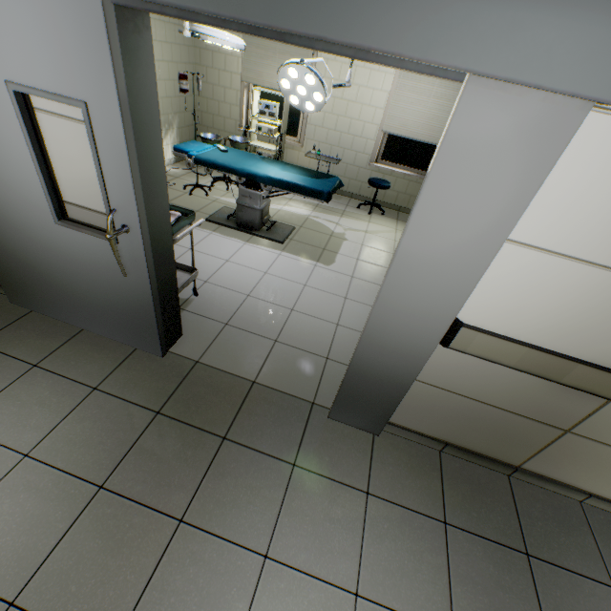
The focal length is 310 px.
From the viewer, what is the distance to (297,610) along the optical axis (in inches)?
58.7

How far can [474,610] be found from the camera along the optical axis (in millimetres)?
1608

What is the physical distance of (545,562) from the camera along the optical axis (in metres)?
1.84

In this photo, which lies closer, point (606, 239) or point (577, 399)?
point (606, 239)

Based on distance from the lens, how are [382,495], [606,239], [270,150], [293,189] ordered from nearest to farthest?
[606,239], [382,495], [293,189], [270,150]

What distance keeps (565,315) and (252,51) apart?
631cm

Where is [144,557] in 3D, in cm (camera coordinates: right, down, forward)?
(-81, 127, 154)

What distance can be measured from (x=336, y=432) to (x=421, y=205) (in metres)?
1.68

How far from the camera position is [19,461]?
5.77 feet

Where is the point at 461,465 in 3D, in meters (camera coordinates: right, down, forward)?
(1.13, 1.16, 2.22)

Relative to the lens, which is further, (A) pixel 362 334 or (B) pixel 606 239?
(A) pixel 362 334

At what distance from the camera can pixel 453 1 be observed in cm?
89

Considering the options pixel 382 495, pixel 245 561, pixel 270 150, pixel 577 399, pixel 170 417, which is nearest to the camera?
pixel 245 561

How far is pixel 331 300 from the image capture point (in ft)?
11.4

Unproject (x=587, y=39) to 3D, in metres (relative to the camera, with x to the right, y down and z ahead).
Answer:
(0.80, -0.75, 0.87)

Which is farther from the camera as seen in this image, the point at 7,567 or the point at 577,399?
the point at 577,399

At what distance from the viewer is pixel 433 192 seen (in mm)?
1241

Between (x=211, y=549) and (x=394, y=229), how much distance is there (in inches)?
200

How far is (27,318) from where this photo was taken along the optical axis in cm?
254

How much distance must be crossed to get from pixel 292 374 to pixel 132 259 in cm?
147

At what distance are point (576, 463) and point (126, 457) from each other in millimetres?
2870

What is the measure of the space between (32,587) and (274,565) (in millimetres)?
1104

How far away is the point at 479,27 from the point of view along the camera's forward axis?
2.98 feet
